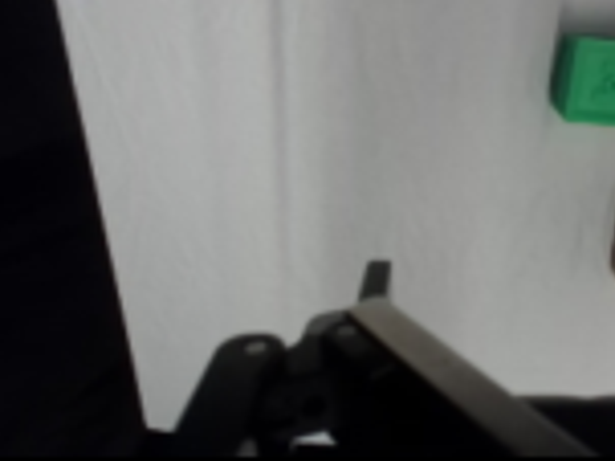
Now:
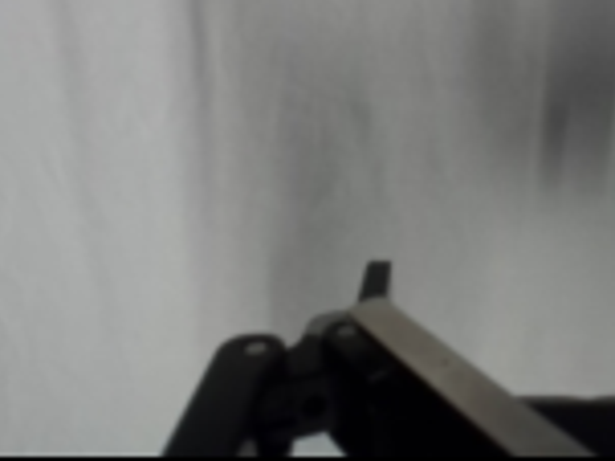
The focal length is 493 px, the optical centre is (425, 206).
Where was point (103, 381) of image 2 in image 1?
[187, 190]
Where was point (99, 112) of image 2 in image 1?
[189, 12]
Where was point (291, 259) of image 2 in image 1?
[305, 114]
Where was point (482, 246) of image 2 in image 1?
[426, 110]
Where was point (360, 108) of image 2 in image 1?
[349, 14]
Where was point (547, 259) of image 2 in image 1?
[468, 121]
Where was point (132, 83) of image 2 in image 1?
out of view
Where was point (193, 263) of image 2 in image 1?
[244, 114]
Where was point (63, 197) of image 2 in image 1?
[166, 67]
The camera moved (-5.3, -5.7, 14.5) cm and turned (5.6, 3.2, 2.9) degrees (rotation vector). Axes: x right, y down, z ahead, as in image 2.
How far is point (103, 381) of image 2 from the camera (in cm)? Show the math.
Same point in image 1: (187, 190)
Lens distortion: small
Without the rotation = (187, 190) rotated by (-5.6, -3.2, -2.9) degrees = (152, 252)
Parallax in y = 252 - 381 = -129 px
Pixels from centre = 252 - 206 = 46 px
Depth = (focal length · move down - pixels from centre · move ahead) / parallax = (493 · (-5.7) - 46 · 14.5) / (-129) = (-2810.1 - 667) / (-129) = -3477.1 / (-129) = 27.0 cm
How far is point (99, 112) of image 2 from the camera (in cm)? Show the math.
Same point in image 1: (189, 12)
Lens distortion: small
Without the rotation = (189, 12) rotated by (-5.6, -3.2, -2.9) degrees = (154, 74)
Parallax in x = 154 - 99 = 55 px
Pixels from centre = 154 - 425 = -271 px
Depth = (focal length · move right - pixels from centre · move ahead) / parallax = (493 · (-5.3) - (-271) · 14.5) / 55 = (-2612.9 - (-3929.5)) / 55 = 1316.6 / 55 = 23.9 cm
